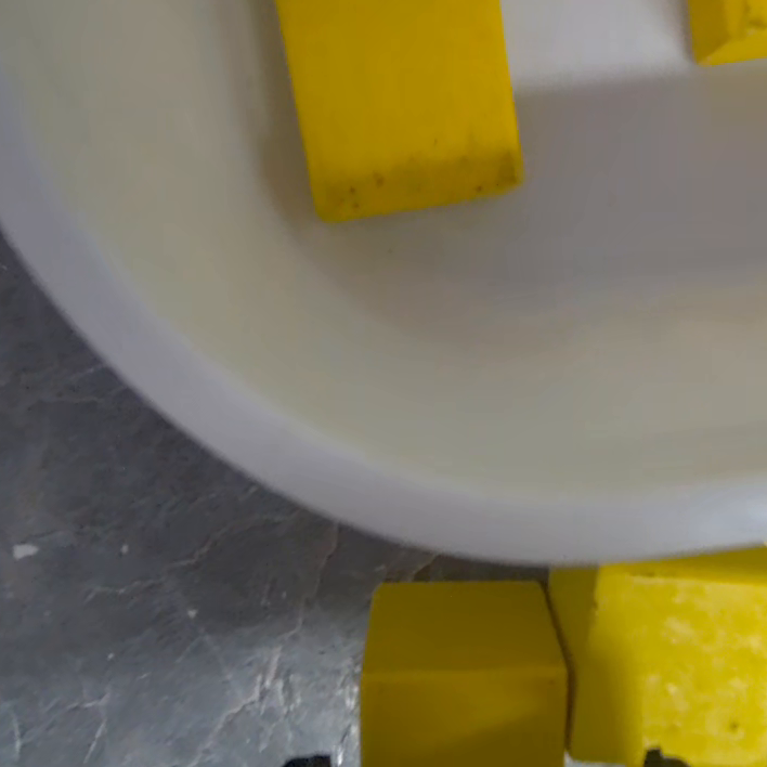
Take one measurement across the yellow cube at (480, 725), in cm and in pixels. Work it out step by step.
True span ≈ 2.9 cm
Edge pixels: (360, 728), (568, 724)
Span in pixels = √((568 - 360)² + (728 - 724)²) = 208 px
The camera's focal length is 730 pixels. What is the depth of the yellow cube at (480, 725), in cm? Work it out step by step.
Distance from the camera = focal length × true span / span in pixels = 730 × 2.9 / 208 = 10.2 cm
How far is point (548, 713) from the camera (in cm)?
10.2
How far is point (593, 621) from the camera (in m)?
0.10
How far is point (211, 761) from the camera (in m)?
0.13
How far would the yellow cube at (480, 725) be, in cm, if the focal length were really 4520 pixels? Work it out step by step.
Distance from the camera = focal length × true span / span in pixels = 4520 × 2.9 / 208 = 63.0 cm
